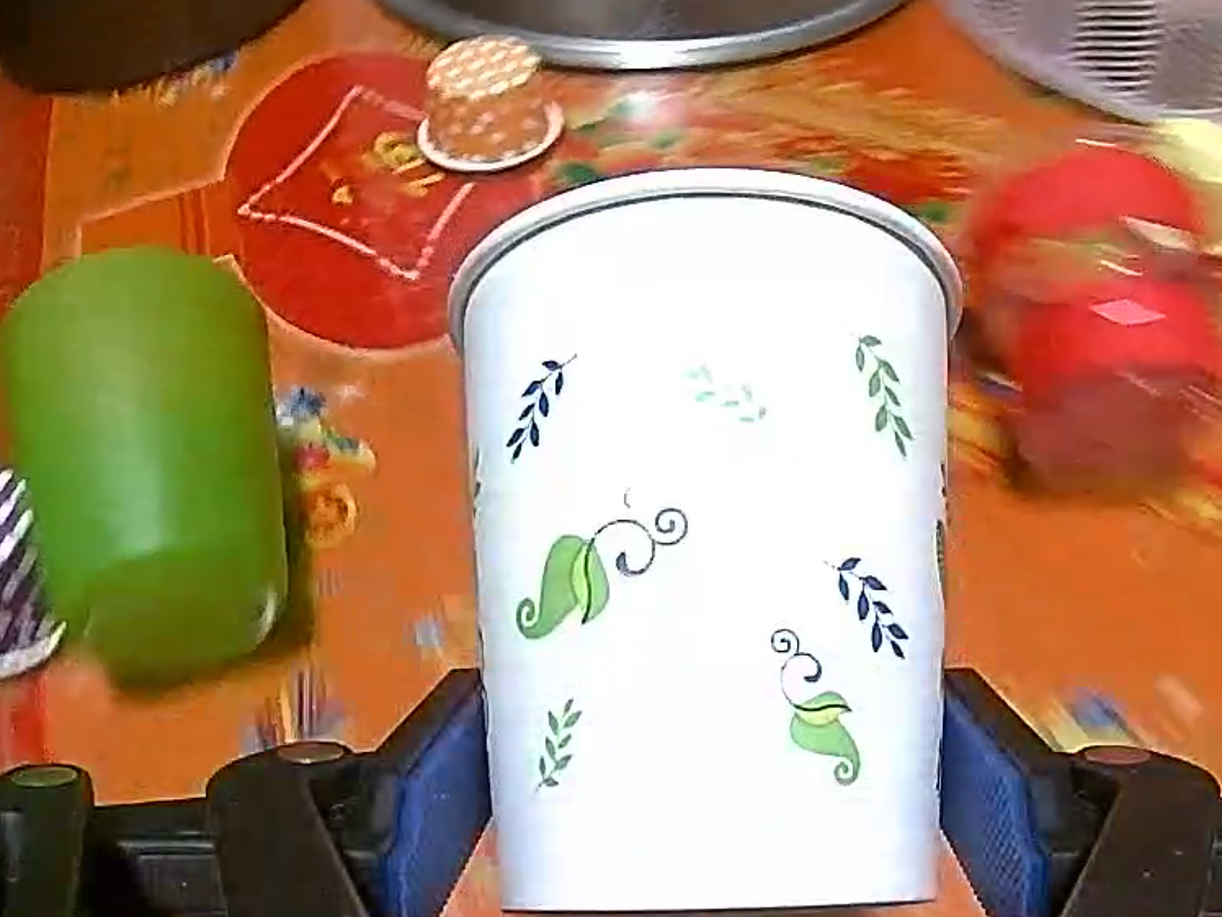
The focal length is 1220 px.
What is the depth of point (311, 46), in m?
0.45
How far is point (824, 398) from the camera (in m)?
0.13
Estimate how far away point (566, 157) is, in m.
0.41
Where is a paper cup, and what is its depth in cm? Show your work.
Pixel: (704, 363)
Opposite edges: (704, 170), (712, 908)
Size in pixels = sqrt((712 - 704)**2 + (908 - 170)**2) = 738 px
Real size ~ 7.8 cm
Distance from the camera = focal length * real size / size in pixels = 1220 * 7.8 / 738 = 12.9 cm
